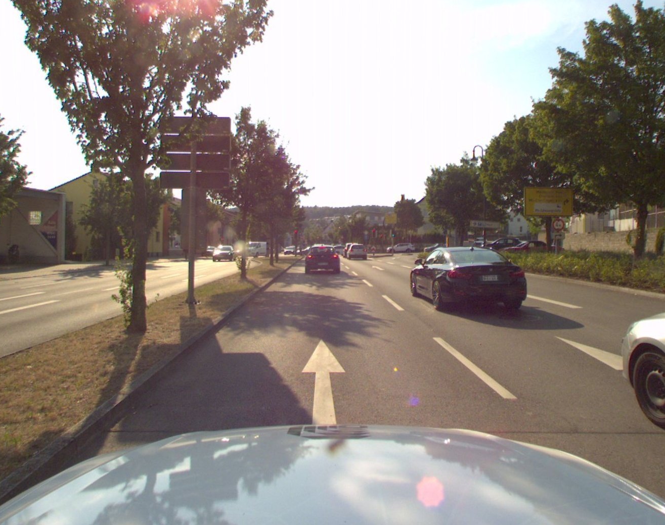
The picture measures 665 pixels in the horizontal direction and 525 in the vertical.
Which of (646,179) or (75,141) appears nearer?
(75,141)

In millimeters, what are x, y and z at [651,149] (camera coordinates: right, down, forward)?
(9345, -3301, 14550)

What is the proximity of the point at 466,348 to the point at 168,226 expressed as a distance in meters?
62.5

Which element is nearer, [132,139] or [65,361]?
[65,361]

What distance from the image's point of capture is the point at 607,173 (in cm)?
1736

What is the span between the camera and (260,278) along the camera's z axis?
19.2m

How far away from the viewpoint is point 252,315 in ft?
33.9

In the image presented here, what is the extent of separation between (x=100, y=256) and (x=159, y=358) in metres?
41.8

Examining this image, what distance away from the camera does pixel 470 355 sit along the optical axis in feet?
21.6

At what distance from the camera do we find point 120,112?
7108mm

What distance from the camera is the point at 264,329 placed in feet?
28.3

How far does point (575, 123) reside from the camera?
16735mm

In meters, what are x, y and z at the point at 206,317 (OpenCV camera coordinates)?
(-2.39, 1.01, 9.24)

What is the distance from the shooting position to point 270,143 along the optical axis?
62.8 feet

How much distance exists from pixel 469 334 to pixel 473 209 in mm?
28975

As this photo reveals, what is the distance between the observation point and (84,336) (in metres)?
7.42

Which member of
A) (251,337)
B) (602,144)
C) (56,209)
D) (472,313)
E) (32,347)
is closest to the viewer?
(32,347)

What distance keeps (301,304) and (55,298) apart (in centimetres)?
765

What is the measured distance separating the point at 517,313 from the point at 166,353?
699cm

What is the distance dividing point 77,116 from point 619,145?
14788 millimetres

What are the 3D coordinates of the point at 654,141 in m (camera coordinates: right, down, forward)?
(10.86, -4.08, 16.72)

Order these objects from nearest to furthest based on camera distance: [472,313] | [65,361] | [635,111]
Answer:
[65,361] < [472,313] < [635,111]

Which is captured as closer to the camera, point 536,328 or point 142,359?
point 142,359
